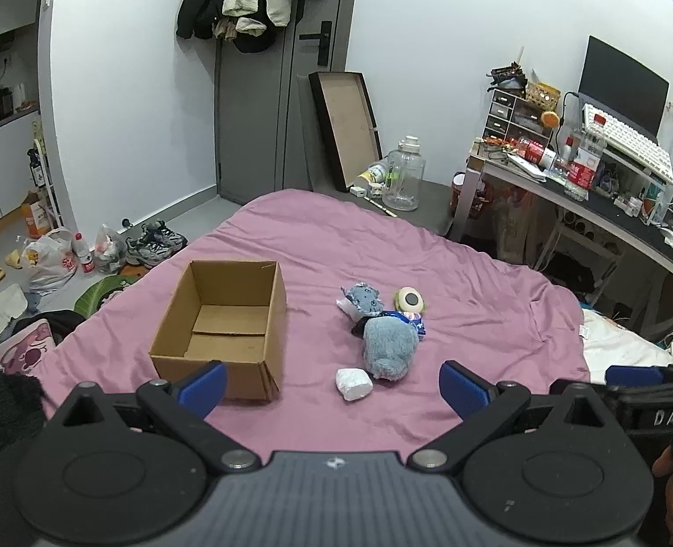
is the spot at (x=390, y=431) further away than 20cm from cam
Yes

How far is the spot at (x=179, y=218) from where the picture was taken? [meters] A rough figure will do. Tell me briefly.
The spot at (x=179, y=218) lies at roughly 1.67m from the camera.

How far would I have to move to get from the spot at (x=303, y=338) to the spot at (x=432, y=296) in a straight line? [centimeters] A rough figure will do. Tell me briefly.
From the spot at (x=303, y=338) to the spot at (x=432, y=296) it is 27cm.

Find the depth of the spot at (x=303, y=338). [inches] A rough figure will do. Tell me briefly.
The depth of the spot at (x=303, y=338) is 20in.

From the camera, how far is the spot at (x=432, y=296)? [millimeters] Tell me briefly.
The spot at (x=432, y=296) has a depth from the camera of 630mm.

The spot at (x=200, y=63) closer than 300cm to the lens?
Yes

